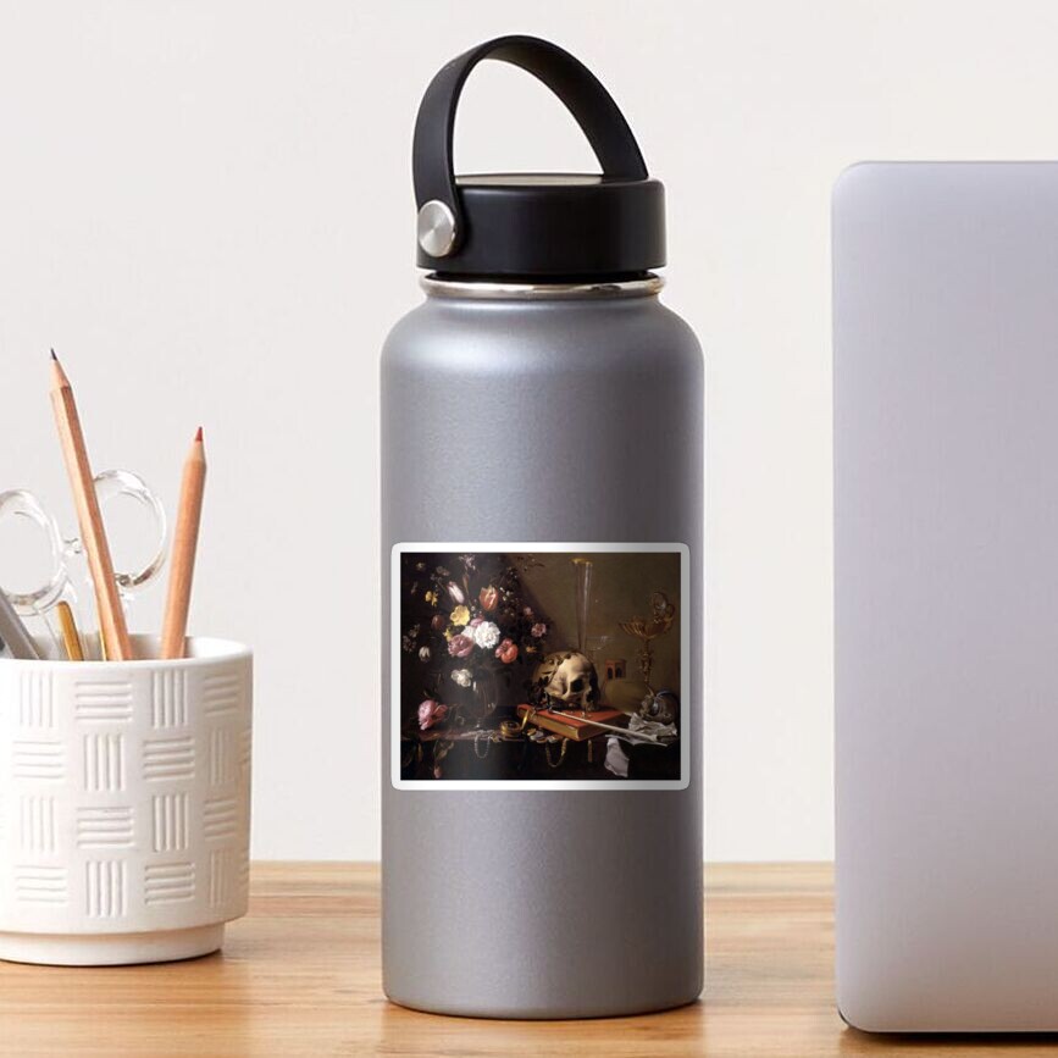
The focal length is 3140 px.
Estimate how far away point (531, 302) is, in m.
0.877
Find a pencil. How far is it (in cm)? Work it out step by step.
Pixel: (88, 515)
Edge pixels: (51, 352), (120, 659)
Size in pixels = √((120 − 51)² + (659 − 352)²) = 315 px
Physical size ≈ 9.8 cm
Distance = focal length × physical size / size in pixels = 3140 × 9.8 / 315 = 97.7 cm
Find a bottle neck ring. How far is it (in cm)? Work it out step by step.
Pixel: (541, 289)
Edge pixels: (424, 289), (660, 289)
Size in pixels = 660 − 424 = 236 px
Physical size ≈ 6.6 cm
Distance = focal length × physical size / size in pixels = 3140 × 6.6 / 236 = 87.8 cm
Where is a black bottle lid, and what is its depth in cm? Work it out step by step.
Pixel: (535, 200)
Edge pixels: (415, 129), (664, 247)
Size in pixels = √((664 − 415)² + (247 − 129)²) = 276 px
Physical size ≈ 7.7 cm
Distance = focal length × physical size / size in pixels = 3140 × 7.7 / 276 = 87.6 cm
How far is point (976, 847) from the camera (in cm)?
85.8
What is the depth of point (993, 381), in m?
0.855
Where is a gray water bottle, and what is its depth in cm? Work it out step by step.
Pixel: (543, 586)
Edge pixels: (536, 44), (543, 1011)
Size in pixels = √((543 − 536)² + (1011 − 44)²) = 967 px
Physical size ≈ 27.1 cm
Distance = focal length × physical size / size in pixels = 3140 × 27.1 / 967 = 88.0 cm
